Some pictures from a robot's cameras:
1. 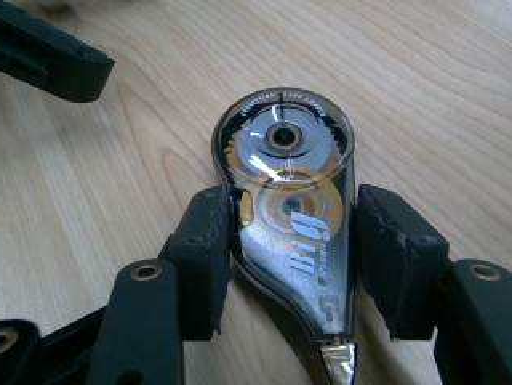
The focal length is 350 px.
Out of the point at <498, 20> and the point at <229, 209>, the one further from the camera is the point at <498, 20>.
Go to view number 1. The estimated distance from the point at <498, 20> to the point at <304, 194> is 147 mm.
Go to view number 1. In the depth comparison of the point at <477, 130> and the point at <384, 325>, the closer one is the point at <384, 325>.
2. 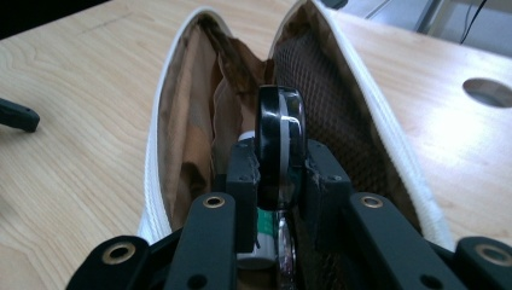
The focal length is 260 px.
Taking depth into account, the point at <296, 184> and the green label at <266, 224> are 66 mm apart.
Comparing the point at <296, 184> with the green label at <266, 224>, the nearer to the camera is the point at <296, 184>.
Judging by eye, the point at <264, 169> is 90 mm from the camera.
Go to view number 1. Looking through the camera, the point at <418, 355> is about 94 mm away.
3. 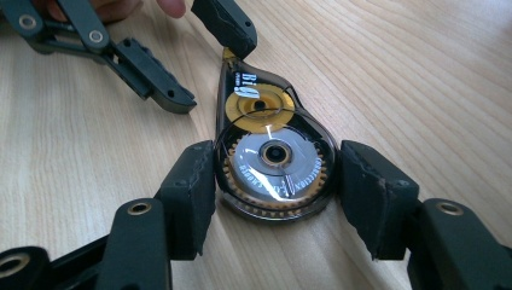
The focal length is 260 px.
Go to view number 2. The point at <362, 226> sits 64 mm from the camera.
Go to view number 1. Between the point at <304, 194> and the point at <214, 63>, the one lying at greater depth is the point at <214, 63>.
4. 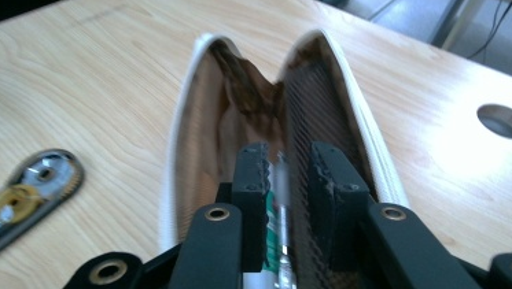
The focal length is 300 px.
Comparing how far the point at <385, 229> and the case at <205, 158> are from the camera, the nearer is the point at <385, 229>.
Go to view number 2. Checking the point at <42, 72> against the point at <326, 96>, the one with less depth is the point at <326, 96>.
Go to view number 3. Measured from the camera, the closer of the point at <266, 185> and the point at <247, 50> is the point at <266, 185>.
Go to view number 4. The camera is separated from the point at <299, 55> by 219 mm.
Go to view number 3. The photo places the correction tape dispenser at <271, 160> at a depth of 90 mm.
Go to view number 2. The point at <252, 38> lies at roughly 354 mm from the camera.
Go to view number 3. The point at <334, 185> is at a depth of 89 mm.
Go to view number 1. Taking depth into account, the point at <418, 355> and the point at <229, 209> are 65 mm apart.
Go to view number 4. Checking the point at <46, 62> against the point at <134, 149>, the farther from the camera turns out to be the point at <46, 62>.
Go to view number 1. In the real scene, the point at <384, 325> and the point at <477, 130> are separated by 83 mm, point to point.
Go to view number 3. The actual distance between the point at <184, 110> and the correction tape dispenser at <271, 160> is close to 61 mm.
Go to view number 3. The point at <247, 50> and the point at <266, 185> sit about 82 mm from each other.
